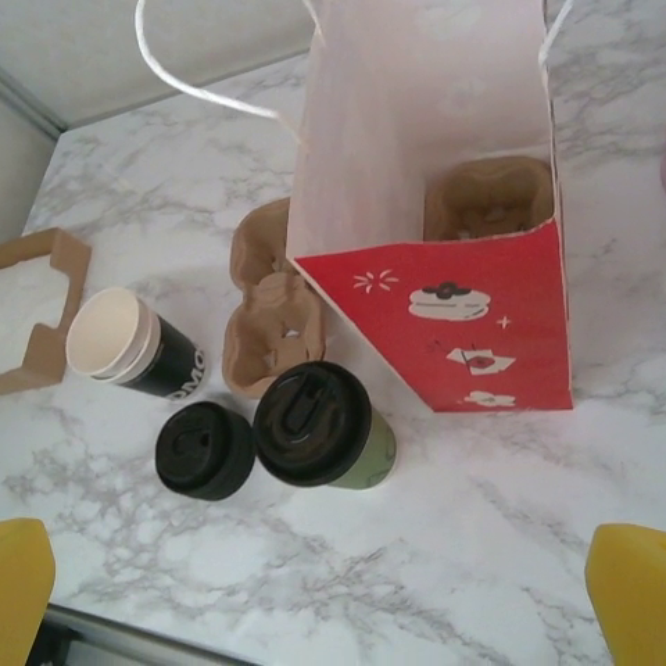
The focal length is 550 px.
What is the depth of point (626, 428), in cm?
39.0
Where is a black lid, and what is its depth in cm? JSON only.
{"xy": [311, 426], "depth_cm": 36.2}
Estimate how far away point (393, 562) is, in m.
0.426
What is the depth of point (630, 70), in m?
0.499
